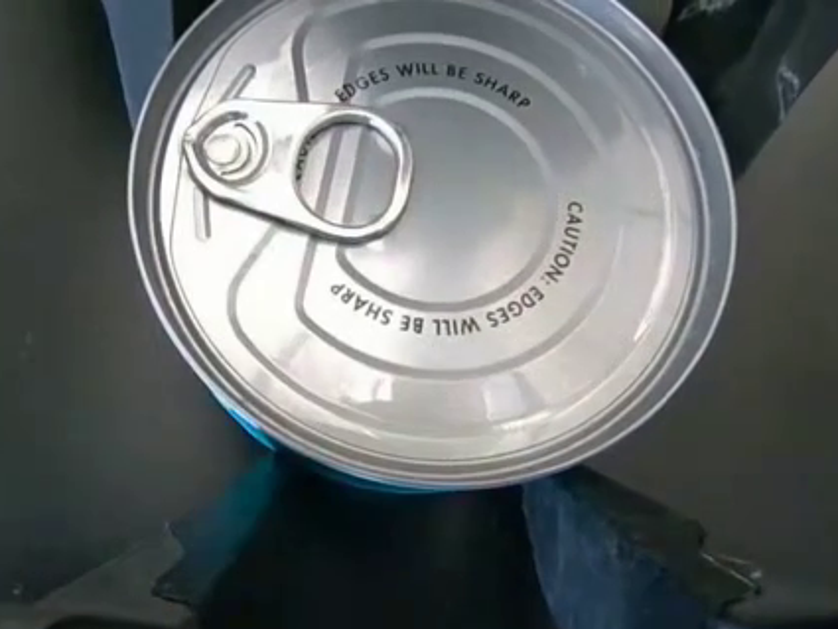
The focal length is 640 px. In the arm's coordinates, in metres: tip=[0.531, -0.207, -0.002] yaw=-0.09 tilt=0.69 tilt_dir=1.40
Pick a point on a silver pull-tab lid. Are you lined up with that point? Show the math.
Silver pull-tab lid: at (432, 235)
Spot straight below the gripper: (415, 472)
Gap right in the image ≈ -0.002 m
Gap up in the image ≈ 0.026 m
Image right, in the arm's axes = (cos(yaw), sin(yaw)) = (cos(-0.09), sin(-0.09)) = (0.996, -0.090)
Image up, in the arm's axes = (-sin(yaw), cos(yaw)) = (0.090, 0.996)
Move = gap right * image right + gap up * image up = -0.002 * (0.996, -0.090) + 0.026 * (0.090, 0.996) = (0.000, 0.026) m
Goal = tip + move = (0.531, -0.207) + (0.000, 0.026) = (0.531, -0.181) m
Distance to move = sqrt(0.000^2 + 0.026^2) = 0.026 m
Lined up (within 0.02 m)? 0.026 >= 0.02, so no
